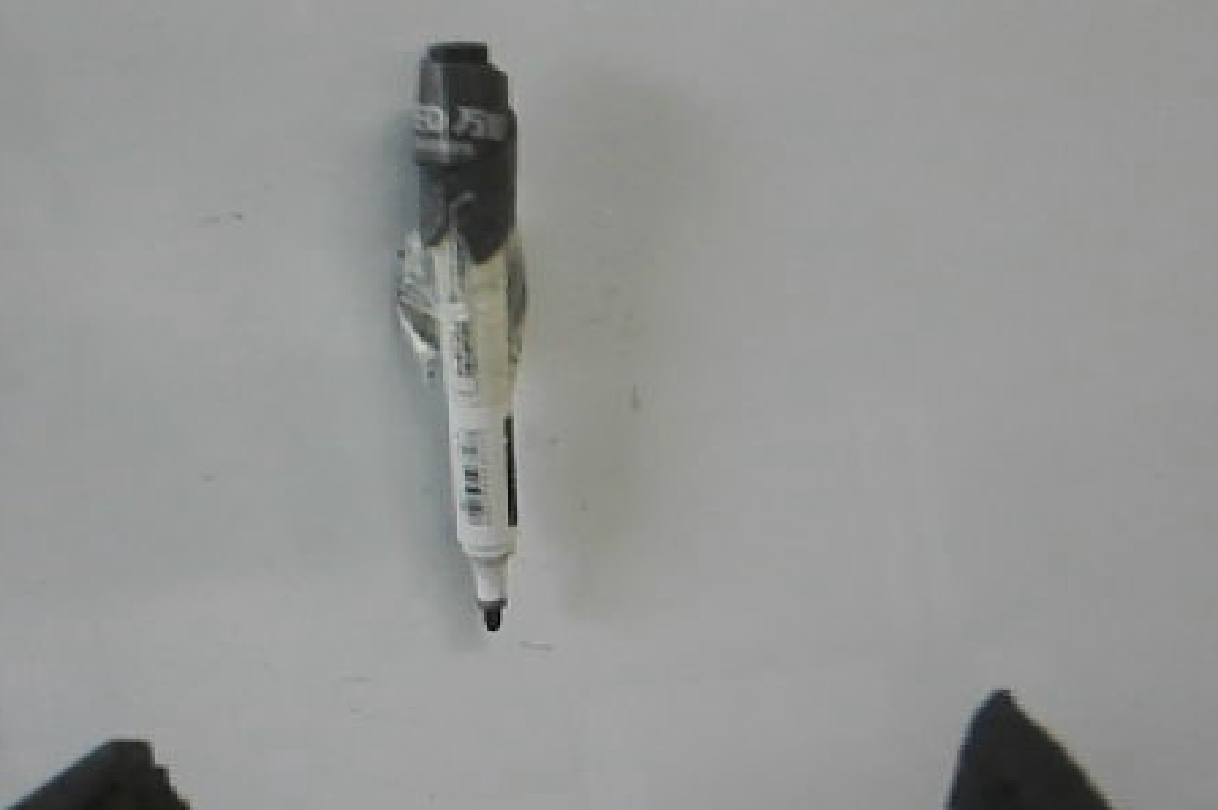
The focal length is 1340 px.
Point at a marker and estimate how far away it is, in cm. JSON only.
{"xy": [466, 324], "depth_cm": 28.1}
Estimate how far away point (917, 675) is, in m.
0.361
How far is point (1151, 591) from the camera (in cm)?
35.9
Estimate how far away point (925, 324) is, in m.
0.322
